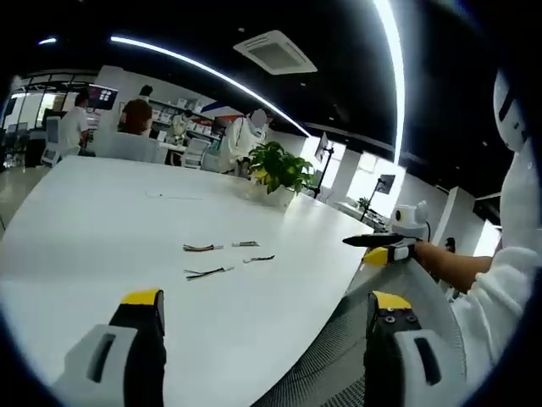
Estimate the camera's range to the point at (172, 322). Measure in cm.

16.6 cm

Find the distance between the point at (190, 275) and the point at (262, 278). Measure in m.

0.138 m

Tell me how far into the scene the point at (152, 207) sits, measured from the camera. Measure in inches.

16.7 in

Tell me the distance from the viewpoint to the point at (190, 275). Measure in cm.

26.5 cm

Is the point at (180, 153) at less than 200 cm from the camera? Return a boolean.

false

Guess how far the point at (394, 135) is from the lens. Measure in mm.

3334 mm

